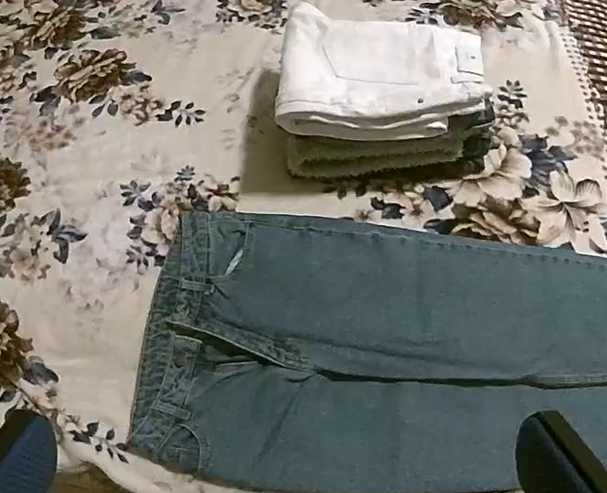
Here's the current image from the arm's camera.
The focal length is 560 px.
Q1. Find the distance between the surface at <309, 28> and the camera.
A1. About 82.1 centimetres

Q2. Is the distance from the camera to the surface at <418, 413> greater than the distance to the surface at <194, 23>?
A2. No

Q3. Please tell me whether the surface at <336, 443> or the surface at <594, 200> is farther from the camera.
A3. The surface at <594, 200>

